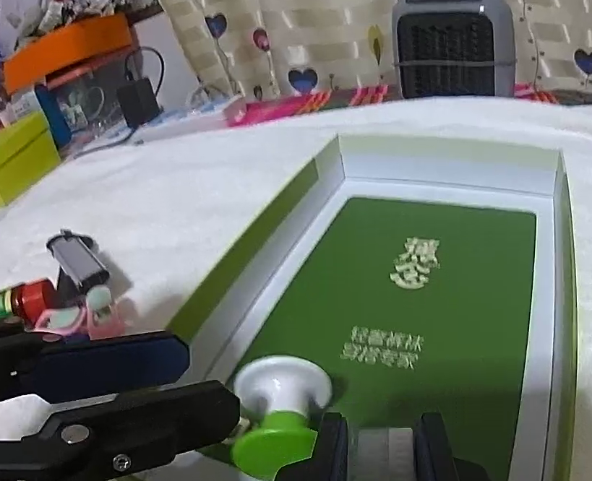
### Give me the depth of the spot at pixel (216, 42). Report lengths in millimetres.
About 734 mm.

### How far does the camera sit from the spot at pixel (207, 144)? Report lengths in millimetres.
About 447 mm.

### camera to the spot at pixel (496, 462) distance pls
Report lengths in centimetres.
About 12.1 cm.

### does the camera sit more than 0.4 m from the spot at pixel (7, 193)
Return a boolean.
True

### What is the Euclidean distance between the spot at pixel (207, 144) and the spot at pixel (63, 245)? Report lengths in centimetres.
About 20.1 cm.

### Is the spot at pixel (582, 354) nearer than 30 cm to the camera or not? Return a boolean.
True

